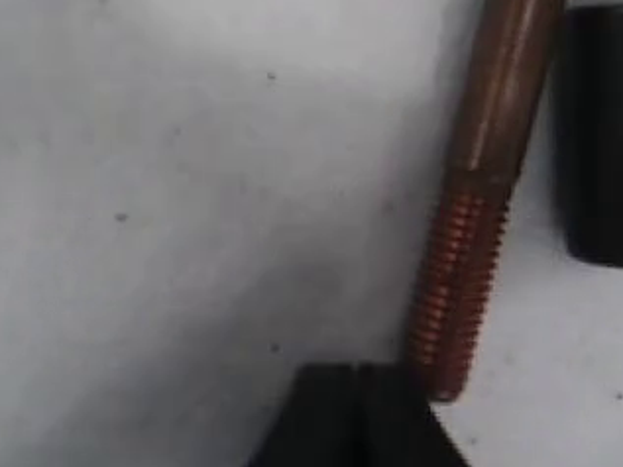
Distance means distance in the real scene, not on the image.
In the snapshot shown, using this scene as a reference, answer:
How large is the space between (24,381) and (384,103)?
0.175 feet

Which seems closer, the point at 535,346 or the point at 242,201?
the point at 242,201

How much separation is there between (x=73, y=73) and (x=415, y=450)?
0.054 m

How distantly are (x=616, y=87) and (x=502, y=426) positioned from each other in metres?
0.051

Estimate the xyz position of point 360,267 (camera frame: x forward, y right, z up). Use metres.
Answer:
(0.124, 0.006, -0.004)

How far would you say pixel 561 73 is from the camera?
12.8cm

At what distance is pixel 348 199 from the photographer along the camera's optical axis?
12.2cm

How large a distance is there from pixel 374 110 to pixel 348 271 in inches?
0.82

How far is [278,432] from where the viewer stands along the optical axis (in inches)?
3.88

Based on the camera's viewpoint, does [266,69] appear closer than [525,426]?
Yes

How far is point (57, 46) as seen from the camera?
4.11 inches

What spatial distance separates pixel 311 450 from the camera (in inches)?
3.72

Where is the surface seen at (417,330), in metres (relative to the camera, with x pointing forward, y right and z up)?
(0.123, 0.013, -0.012)

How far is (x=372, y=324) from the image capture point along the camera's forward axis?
0.127 meters

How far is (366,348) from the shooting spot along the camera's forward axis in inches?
4.99

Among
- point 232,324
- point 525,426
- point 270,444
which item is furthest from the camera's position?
point 525,426

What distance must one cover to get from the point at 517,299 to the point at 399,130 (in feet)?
0.102

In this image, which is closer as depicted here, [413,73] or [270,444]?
[270,444]

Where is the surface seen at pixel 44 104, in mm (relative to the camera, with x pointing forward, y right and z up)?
(105, -29, 14)

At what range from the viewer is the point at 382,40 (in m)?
0.119

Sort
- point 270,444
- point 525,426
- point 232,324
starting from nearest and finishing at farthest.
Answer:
point 270,444 → point 232,324 → point 525,426

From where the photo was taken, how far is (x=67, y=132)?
106mm
